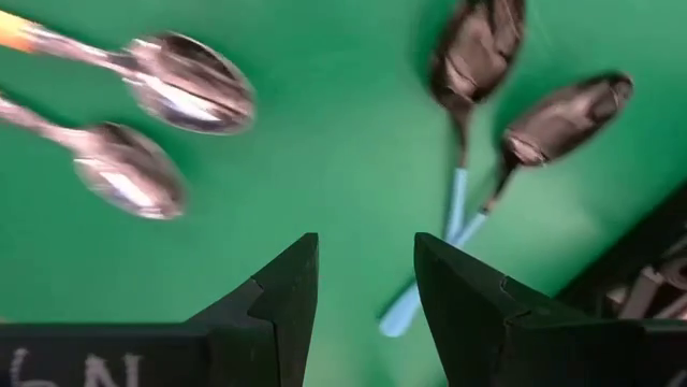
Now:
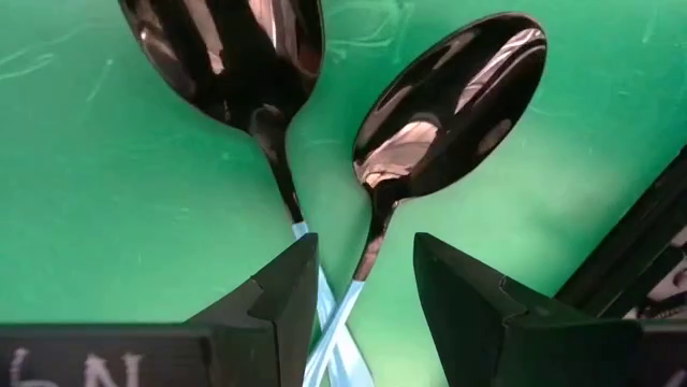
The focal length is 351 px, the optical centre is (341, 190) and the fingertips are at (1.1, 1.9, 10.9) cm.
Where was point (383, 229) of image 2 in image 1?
[505, 182]
